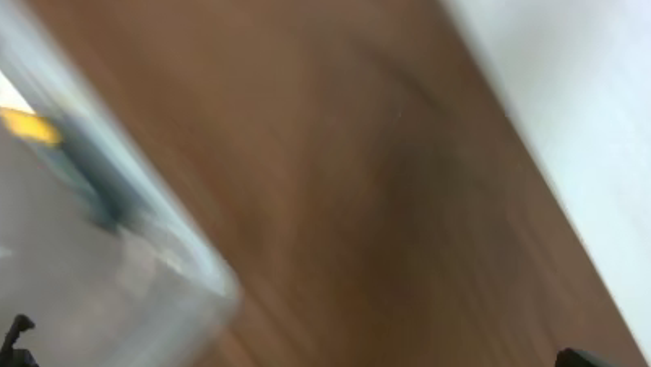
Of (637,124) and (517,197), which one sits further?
(517,197)

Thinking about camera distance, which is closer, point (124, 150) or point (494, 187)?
point (124, 150)

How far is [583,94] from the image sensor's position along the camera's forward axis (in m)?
0.45

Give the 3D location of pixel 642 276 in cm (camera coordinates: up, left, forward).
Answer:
(-9.1, -30.6, 52.5)

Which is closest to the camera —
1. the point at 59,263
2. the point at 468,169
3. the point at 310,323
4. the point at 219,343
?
the point at 59,263

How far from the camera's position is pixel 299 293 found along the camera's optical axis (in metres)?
0.41

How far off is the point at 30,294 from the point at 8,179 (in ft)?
0.24

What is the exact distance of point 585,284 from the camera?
0.55m

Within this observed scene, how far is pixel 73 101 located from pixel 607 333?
1.831 ft

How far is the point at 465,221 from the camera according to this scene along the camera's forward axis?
0.48m

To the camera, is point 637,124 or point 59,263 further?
point 637,124

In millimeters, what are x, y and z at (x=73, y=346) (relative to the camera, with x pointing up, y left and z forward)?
(-107, 166, 333)

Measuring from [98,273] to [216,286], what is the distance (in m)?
0.08

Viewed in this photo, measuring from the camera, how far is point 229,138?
1.268 ft

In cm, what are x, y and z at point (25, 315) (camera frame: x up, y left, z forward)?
(-8.4, 19.2, 32.0)

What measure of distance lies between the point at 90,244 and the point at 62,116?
8.6cm

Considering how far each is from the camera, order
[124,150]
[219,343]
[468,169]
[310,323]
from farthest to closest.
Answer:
[468,169]
[310,323]
[219,343]
[124,150]

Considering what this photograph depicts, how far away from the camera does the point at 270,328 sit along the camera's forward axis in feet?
1.30

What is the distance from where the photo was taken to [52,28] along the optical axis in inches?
13.20

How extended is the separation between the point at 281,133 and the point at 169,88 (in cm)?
9.0

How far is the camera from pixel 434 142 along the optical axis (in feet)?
1.55

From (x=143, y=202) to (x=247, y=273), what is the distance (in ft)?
0.30

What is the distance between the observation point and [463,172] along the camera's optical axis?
48.6cm
